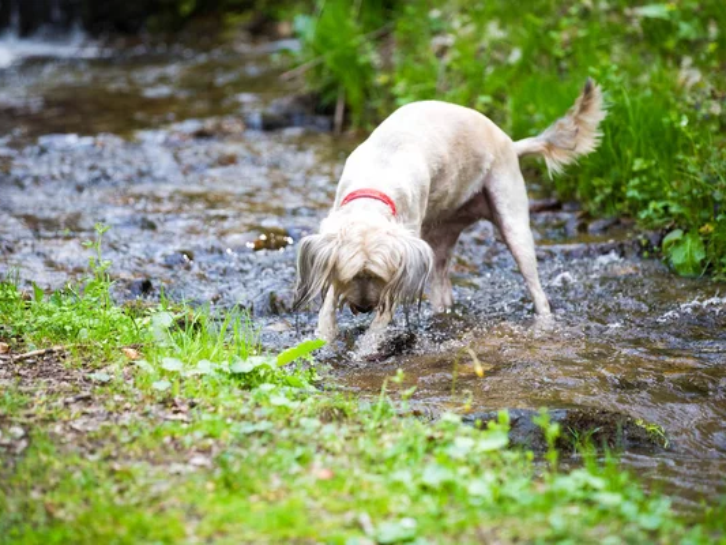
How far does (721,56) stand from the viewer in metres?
8.92

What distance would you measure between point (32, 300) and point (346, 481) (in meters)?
2.83

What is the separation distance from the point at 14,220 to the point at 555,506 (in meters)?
6.18

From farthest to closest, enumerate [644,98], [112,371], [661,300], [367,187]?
[644,98], [661,300], [367,187], [112,371]

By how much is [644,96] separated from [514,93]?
64.0 inches

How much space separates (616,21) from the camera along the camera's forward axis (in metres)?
10.0

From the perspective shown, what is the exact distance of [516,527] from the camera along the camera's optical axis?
9.08 feet

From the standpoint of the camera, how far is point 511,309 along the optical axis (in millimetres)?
6112

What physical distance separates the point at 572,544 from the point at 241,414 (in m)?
1.54

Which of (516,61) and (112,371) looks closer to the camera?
(112,371)

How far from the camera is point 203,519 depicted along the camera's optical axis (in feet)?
9.24

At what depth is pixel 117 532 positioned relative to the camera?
2.75 meters

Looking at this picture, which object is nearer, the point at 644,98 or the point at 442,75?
the point at 644,98

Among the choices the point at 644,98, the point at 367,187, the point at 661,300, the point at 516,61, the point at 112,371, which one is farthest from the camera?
the point at 516,61

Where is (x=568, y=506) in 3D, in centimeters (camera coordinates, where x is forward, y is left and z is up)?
(290, -68, -77)

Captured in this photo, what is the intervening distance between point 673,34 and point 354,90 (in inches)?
149

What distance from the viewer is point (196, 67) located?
1528 centimetres

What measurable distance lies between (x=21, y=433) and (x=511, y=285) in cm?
406

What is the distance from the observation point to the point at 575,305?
20.0 ft

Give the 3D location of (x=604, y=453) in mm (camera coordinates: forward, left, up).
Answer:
(3927, -1077, -806)

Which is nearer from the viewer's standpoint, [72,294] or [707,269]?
[72,294]

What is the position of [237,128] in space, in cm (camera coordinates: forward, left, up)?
(1113, 159, 183)

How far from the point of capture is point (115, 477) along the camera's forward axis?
312cm
